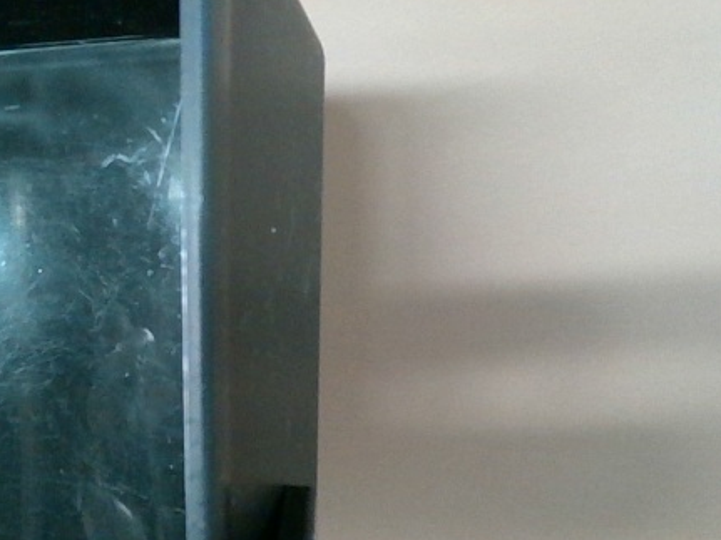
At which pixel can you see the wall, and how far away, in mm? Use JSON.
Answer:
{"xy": [253, 254], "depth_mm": 120}

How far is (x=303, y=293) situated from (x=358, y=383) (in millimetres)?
120

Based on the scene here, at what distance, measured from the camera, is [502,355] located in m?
0.272

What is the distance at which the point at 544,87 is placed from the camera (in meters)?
0.263

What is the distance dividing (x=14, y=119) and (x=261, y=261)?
0.148m

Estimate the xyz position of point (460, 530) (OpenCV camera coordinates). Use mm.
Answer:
(43, 113, 279)

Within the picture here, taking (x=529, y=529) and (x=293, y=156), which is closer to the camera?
(x=293, y=156)

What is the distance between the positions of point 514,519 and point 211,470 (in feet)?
0.690

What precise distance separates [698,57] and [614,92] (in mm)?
33

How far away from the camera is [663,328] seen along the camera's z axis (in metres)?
0.266

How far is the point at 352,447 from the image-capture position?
0.280 meters

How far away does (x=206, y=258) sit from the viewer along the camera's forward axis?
0.329 feet

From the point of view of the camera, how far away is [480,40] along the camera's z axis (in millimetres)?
263

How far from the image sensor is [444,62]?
26.5 centimetres

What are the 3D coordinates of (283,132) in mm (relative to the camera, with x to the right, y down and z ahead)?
(-17, -30, 140)

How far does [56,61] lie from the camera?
0.216 meters

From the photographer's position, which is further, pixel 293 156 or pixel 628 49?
pixel 628 49
